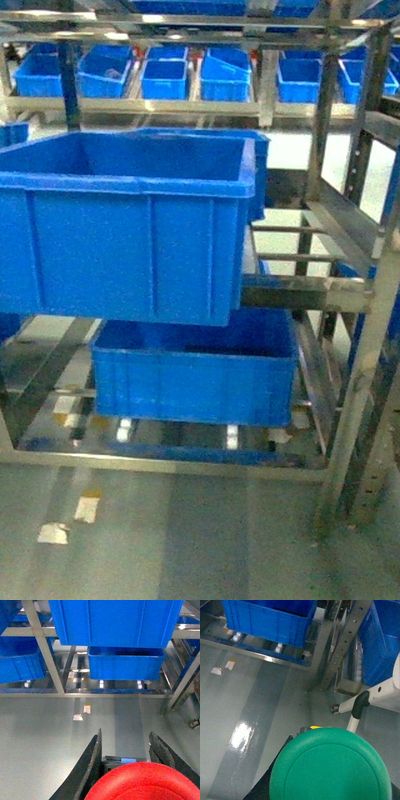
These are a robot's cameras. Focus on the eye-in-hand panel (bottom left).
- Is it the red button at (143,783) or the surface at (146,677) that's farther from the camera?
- That would be the surface at (146,677).
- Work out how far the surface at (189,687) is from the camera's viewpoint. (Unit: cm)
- That's 94cm.
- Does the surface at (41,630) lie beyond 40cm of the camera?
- Yes.
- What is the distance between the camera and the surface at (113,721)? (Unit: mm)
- Close to 1153mm.
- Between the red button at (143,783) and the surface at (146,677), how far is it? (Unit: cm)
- Around 99cm.
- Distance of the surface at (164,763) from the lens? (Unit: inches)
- Roughly 3in from the viewpoint.
